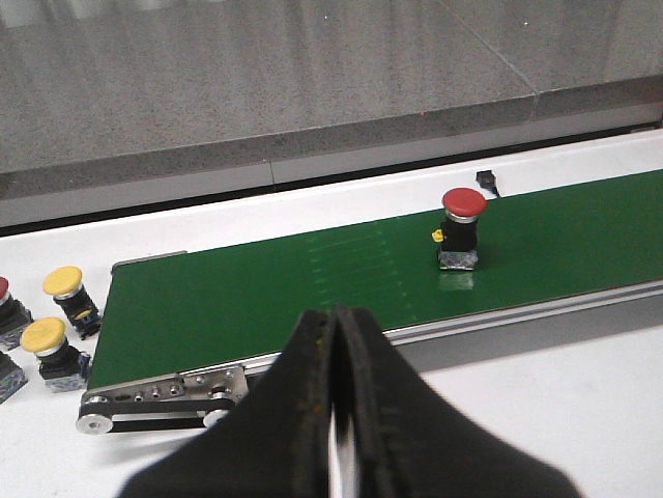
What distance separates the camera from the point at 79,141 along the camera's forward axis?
68.6 cm

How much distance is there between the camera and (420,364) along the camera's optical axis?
49.2 cm

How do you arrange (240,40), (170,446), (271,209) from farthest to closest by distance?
1. (240,40)
2. (271,209)
3. (170,446)

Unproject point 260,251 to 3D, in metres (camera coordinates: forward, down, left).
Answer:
(0.532, 0.027, 0.075)

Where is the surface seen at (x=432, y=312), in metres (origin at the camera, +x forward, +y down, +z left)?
(0.450, 0.077, -0.089)

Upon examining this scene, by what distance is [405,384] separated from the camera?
82 mm

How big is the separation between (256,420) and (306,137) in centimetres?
61.9

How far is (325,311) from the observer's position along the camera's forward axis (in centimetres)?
46.2

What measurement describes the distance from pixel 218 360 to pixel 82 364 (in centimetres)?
16.1

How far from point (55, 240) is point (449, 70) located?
605 millimetres

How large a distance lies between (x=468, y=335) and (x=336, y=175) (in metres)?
0.32

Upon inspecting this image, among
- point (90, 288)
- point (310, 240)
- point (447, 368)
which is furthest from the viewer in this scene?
point (90, 288)

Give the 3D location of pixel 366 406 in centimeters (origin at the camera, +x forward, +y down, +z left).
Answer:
(7.7, 2.7, -0.5)

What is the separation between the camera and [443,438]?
0.222ft

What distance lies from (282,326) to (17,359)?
30.1 centimetres

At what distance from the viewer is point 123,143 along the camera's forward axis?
671 mm

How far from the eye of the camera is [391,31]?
2.978 feet

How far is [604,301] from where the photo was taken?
460mm

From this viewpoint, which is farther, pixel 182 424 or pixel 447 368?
pixel 447 368

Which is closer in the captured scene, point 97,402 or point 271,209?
point 97,402

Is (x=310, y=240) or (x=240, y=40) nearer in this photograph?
(x=310, y=240)

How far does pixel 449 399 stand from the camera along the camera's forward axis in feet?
1.51

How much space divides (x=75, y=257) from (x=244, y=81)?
0.36 meters
